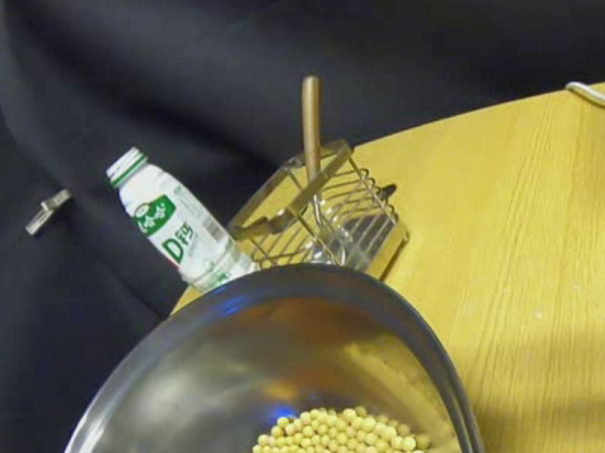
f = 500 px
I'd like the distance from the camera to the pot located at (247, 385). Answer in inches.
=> Approximately 10.0 in.
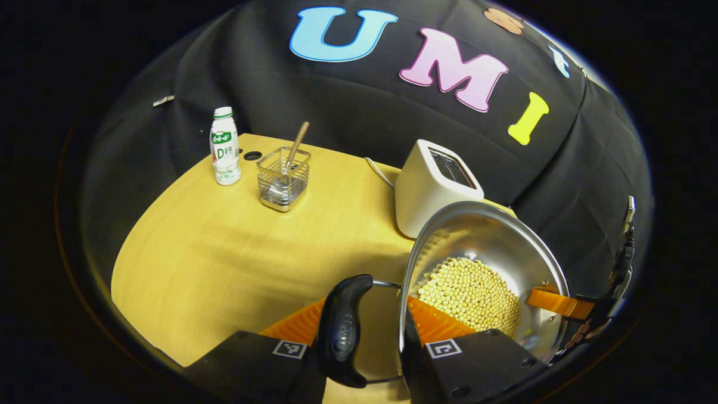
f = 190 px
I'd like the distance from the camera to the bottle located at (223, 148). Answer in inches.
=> Approximately 12.4 in.
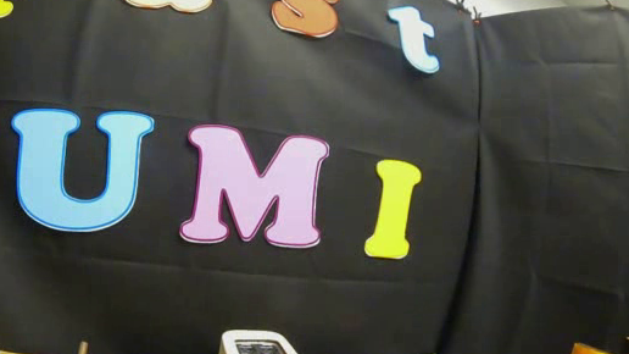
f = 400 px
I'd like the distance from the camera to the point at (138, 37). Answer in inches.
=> Approximately 33.3 in.
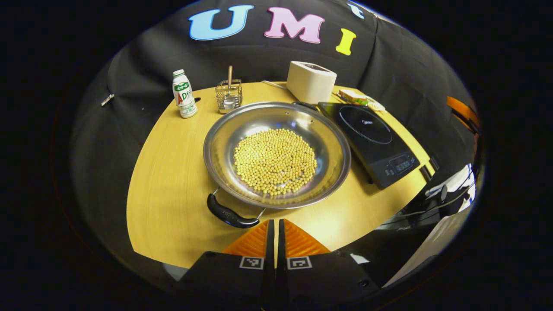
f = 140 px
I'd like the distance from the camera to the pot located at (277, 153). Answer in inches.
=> Approximately 11.9 in.
